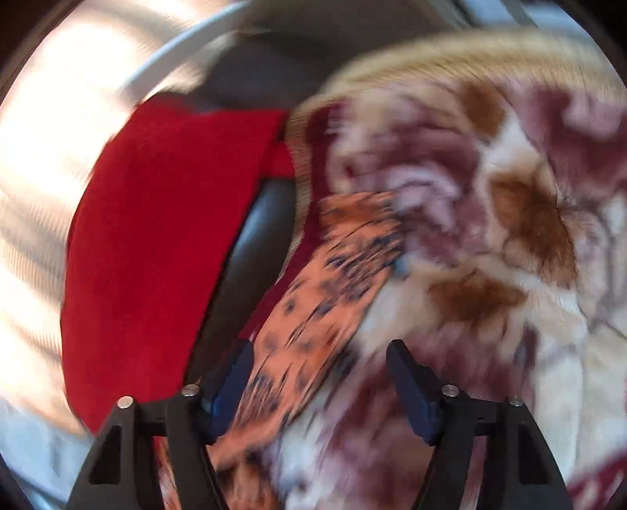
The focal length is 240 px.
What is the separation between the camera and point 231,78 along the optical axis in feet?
0.98

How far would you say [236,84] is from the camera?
29.3 cm

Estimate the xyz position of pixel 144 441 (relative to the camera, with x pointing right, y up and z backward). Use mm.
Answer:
(-62, -65, -51)

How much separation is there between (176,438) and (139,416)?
0.086 ft

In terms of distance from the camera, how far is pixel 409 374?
83 millimetres

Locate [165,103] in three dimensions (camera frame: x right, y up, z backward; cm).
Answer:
(-25.3, 26.8, -29.8)

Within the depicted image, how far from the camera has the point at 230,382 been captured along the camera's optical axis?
0.273 ft

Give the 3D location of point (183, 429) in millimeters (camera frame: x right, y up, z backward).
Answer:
(-40, -51, -50)

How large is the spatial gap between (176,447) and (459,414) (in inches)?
3.41

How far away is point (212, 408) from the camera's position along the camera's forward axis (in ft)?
0.21

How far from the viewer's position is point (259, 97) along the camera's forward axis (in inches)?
11.02

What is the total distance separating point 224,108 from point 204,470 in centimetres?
37.7

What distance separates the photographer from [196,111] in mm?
291

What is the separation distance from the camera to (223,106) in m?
0.29

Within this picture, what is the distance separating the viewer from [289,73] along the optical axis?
28.0 centimetres
